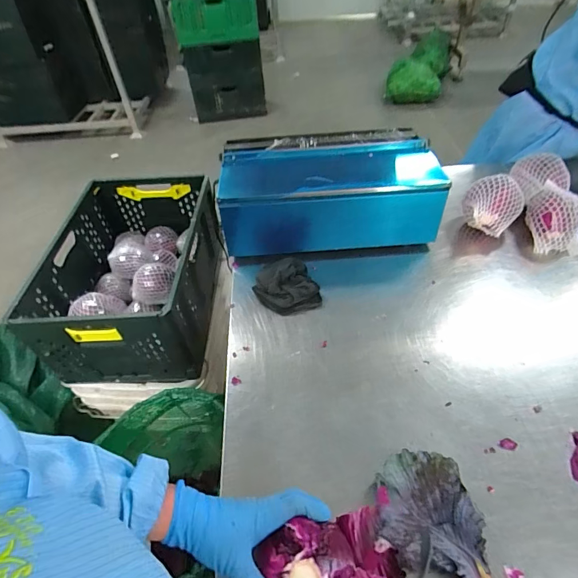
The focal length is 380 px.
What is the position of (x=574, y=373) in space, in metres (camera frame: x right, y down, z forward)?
(0.514, 0.152, 0.687)

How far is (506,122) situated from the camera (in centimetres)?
121.8

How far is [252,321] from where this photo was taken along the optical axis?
2.642 feet

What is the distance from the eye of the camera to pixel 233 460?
605 mm

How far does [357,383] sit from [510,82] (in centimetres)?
114.1

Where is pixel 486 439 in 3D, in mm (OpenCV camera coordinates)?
(316, 241, 608)

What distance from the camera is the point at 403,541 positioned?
19.65 inches

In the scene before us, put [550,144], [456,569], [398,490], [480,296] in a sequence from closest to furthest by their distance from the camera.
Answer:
[456,569] → [398,490] → [480,296] → [550,144]

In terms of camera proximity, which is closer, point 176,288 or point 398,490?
point 398,490

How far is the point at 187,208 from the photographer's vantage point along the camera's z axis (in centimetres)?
143.2

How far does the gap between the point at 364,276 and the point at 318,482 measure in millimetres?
475

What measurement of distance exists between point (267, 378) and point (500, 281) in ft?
1.848

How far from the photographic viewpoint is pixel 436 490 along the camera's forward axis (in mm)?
539

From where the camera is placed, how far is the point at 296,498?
446 mm

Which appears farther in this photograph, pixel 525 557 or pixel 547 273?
pixel 547 273

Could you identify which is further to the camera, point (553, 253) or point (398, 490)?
point (553, 253)

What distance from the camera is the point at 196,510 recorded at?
1.366ft

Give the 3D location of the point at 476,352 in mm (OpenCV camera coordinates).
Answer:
(357, 121, 725)

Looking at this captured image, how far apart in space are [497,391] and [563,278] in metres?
0.377

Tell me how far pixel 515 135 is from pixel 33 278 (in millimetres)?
1490

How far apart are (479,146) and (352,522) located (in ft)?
4.177

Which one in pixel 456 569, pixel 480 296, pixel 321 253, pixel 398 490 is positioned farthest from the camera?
pixel 321 253

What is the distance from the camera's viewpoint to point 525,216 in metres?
0.946
